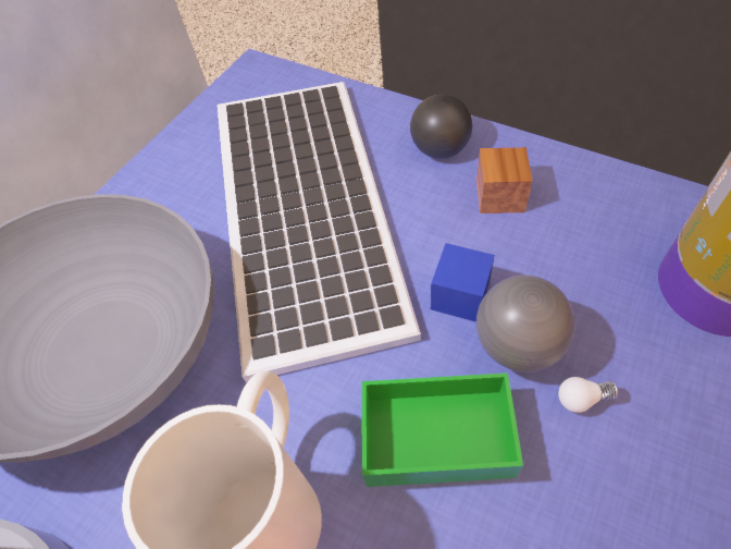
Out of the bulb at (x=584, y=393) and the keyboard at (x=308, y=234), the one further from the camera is the keyboard.
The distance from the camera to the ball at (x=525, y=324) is 33.9 cm.
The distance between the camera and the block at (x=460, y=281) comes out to 39.0 cm.
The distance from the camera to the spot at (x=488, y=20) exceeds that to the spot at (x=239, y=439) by 49.1 cm.
